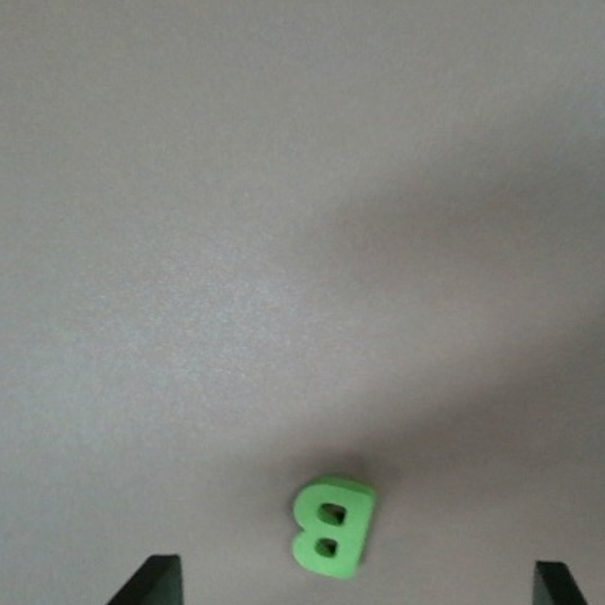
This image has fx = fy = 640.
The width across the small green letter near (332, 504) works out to 2.5 cm.
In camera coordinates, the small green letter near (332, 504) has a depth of 21.6 cm.
